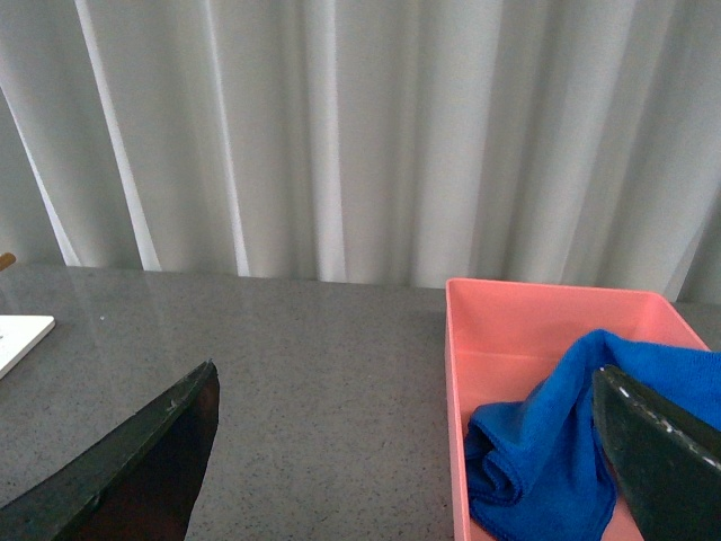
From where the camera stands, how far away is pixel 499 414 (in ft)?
1.39

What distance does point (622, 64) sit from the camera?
0.53 metres

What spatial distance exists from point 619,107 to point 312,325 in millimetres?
488

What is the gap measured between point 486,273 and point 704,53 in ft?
1.27

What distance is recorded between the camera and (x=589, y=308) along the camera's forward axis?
1.730ft

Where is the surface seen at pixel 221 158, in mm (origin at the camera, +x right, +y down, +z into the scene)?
(-207, -175, 663)

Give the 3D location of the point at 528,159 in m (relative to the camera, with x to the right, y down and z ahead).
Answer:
(0.236, -0.164, 0.629)

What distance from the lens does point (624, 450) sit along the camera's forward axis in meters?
0.09

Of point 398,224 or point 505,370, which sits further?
point 398,224

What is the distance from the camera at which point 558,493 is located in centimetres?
38.3

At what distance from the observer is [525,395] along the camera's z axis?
51.1cm

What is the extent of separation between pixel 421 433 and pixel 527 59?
0.47m

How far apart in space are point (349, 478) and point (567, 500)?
0.624 ft

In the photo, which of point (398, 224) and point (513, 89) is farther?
point (398, 224)

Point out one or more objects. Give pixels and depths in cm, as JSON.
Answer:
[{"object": "blue towel", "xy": [552, 452], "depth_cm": 39.9}, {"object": "salmon-pink bin", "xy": [541, 321], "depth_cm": 54.5}]

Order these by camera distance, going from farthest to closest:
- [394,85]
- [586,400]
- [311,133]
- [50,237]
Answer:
[50,237] → [311,133] → [394,85] → [586,400]

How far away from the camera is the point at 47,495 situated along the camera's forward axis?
0.208 ft

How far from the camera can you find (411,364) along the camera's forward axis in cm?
56.2
